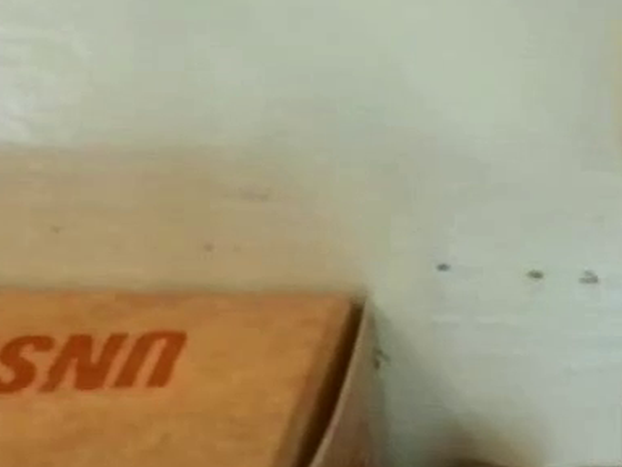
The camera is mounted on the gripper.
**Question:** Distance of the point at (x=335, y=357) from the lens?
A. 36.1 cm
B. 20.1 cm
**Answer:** B.

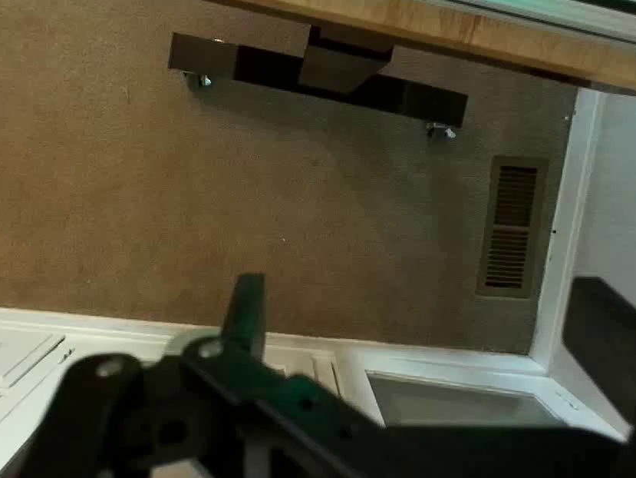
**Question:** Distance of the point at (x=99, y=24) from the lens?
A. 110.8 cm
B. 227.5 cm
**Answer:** A.

